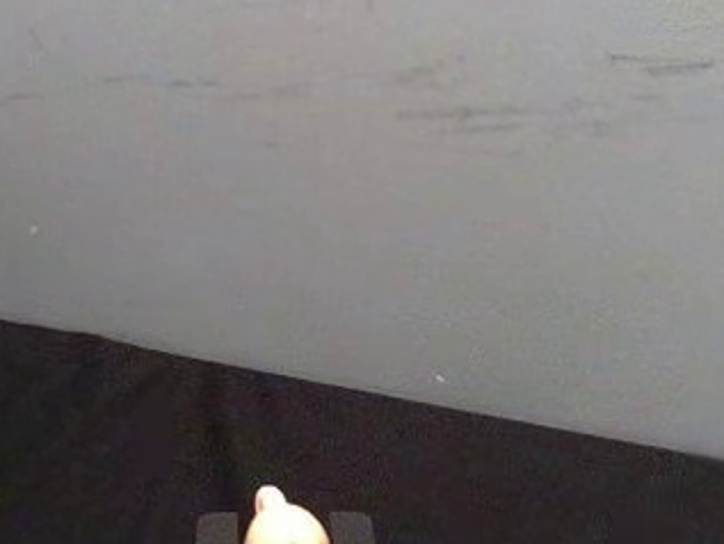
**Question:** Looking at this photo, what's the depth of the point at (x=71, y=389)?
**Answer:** About 534 millimetres.

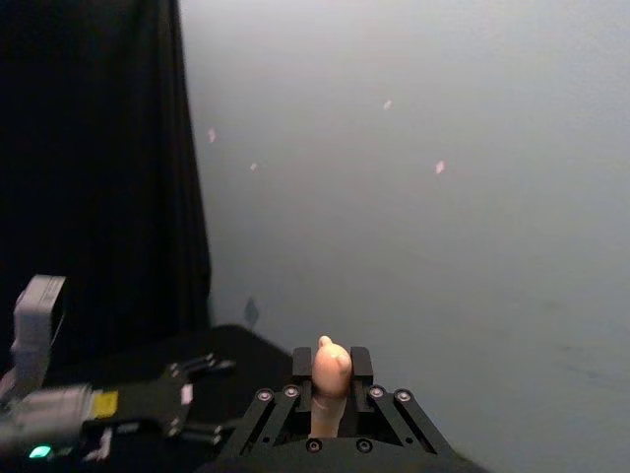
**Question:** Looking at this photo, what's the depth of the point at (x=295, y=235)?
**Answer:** About 707 millimetres.

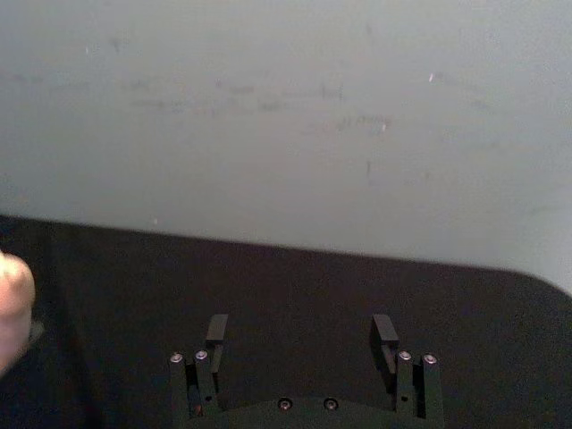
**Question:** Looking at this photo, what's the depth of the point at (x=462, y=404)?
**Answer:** About 266 millimetres.

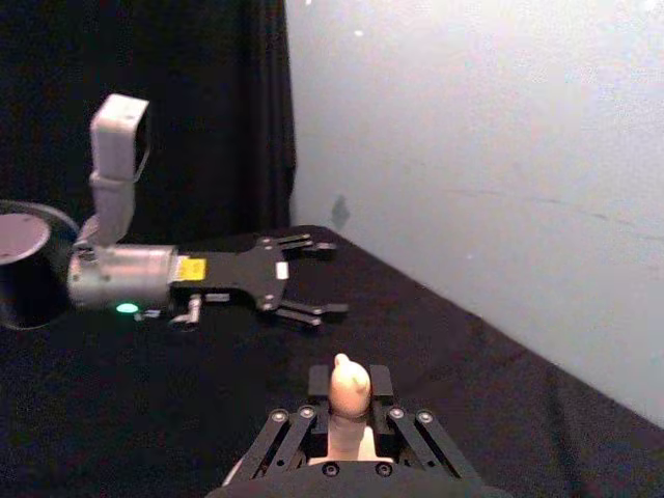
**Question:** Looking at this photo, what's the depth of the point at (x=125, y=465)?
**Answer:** About 328 millimetres.

